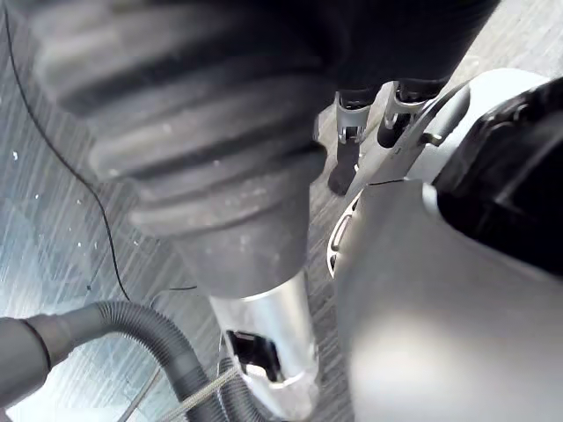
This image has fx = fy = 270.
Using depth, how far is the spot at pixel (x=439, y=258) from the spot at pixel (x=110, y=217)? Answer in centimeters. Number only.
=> 84.4
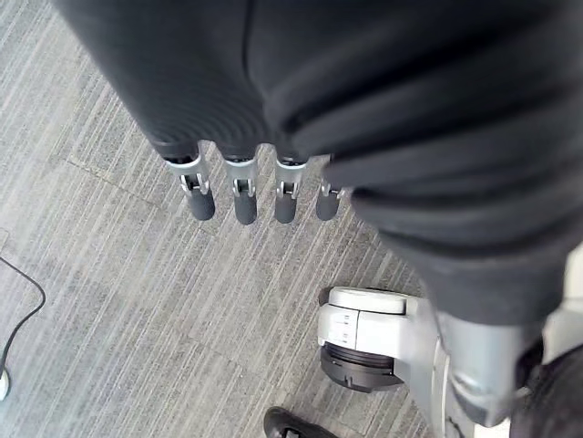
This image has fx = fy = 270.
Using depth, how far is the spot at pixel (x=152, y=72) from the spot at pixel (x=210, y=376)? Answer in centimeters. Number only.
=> 65.8
